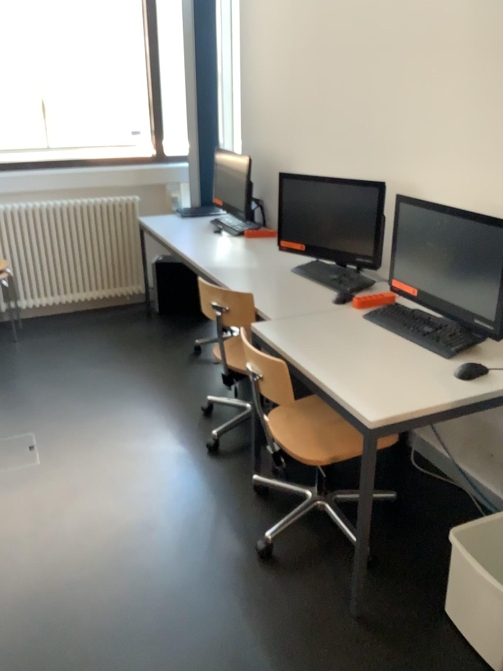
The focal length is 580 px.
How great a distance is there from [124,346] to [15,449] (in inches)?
48.4

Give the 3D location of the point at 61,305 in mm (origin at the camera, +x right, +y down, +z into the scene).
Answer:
(-1418, -225, 4360)

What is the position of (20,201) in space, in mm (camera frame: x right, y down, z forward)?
(-1601, -927, 4046)

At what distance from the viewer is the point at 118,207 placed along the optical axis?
434 cm

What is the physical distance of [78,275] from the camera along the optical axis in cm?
437

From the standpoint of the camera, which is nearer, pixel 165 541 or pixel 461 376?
pixel 461 376

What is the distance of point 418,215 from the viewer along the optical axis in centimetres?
214

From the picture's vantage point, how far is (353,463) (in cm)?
248

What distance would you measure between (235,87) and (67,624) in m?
3.67

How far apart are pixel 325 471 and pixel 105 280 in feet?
8.61

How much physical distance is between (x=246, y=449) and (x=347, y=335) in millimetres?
858

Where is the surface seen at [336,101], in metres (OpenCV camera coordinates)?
(0.42, -1.16, 2.89)

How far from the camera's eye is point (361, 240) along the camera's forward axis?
269 centimetres

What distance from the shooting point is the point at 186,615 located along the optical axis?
1881 mm

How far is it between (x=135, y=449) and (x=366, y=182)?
1.65 m

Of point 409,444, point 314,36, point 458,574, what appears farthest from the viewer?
point 314,36

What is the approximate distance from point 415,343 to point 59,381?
216cm

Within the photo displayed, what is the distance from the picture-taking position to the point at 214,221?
13.3 ft

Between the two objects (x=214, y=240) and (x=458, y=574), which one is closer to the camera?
(x=458, y=574)

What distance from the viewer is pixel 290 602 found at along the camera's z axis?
193cm

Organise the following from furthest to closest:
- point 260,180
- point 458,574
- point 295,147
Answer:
point 260,180 → point 295,147 → point 458,574

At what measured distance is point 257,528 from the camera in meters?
2.26

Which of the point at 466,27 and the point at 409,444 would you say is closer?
the point at 466,27
